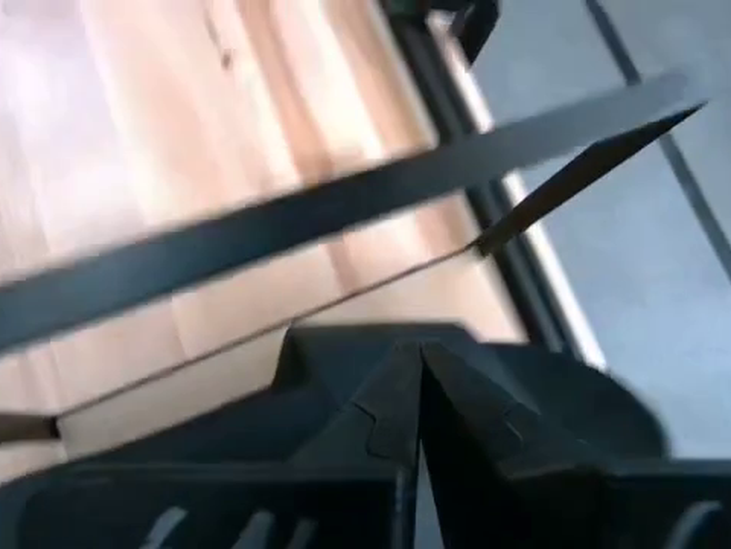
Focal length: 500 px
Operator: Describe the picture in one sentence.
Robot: A blurry, tilted view shows a dark bar crossing above a light wooden surface, with a black gripper at the bottom and a grey area on the right.
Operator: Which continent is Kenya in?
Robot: Kenya is in Africa.
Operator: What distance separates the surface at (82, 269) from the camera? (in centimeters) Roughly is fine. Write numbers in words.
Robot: eight centimetres
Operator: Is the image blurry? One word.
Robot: Yes
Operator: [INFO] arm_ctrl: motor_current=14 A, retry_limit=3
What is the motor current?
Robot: 14 A
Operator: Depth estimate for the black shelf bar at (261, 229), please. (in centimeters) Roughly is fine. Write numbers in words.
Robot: nine centimetres
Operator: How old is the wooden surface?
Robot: Can't tell from the photo.
